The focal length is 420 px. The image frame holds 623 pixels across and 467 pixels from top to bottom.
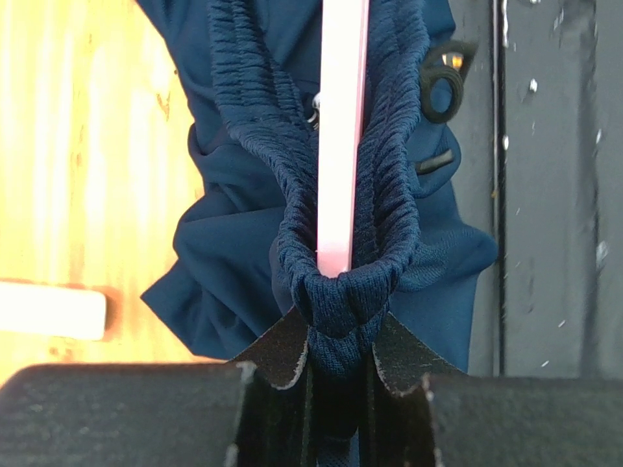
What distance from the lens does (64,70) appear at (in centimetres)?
32.5

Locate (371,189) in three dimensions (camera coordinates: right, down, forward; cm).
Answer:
(1.7, -1.2, 11.7)

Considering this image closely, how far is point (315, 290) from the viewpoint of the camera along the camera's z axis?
9.1cm

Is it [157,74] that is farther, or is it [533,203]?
[157,74]

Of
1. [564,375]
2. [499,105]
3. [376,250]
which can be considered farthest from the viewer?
[499,105]

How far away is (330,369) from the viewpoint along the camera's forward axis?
9.2 cm

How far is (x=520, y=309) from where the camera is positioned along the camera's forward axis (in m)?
0.28

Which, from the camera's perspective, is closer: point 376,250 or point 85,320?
point 376,250

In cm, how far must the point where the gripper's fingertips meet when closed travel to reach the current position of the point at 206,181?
15.1

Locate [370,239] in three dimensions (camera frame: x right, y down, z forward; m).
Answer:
(0.016, 0.002, 0.112)

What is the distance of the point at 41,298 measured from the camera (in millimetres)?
297

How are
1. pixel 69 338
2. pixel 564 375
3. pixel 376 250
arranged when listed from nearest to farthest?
pixel 376 250 → pixel 564 375 → pixel 69 338

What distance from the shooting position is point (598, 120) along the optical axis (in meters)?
0.27

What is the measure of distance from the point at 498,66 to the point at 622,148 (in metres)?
0.10

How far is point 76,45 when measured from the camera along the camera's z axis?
32.5cm

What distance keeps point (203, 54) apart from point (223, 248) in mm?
119

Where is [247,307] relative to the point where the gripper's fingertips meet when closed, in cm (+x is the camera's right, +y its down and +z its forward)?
(-4.9, 2.4, 10.4)

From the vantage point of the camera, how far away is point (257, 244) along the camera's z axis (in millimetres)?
250

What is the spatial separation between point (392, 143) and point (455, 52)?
0.661 ft

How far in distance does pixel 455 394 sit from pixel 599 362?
30.2 centimetres

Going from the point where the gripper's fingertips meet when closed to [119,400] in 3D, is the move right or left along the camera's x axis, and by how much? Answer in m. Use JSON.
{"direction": "left", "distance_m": 0.026}

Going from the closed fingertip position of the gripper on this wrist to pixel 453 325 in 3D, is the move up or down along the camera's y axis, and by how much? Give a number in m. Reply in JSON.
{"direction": "down", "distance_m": 0.036}

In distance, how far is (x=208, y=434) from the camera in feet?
0.10

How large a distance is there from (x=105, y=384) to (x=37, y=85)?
368 mm

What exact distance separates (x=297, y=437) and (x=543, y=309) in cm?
27.0

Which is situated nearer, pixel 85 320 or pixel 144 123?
pixel 85 320

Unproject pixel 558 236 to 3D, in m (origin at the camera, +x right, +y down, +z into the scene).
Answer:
(0.167, 0.002, 0.271)
